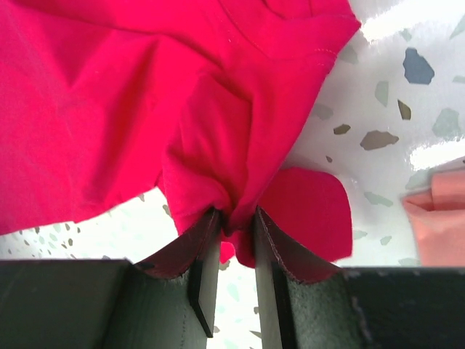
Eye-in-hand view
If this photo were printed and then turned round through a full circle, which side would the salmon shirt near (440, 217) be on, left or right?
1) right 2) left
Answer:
1
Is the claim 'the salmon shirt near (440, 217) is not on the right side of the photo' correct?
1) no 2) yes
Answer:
1
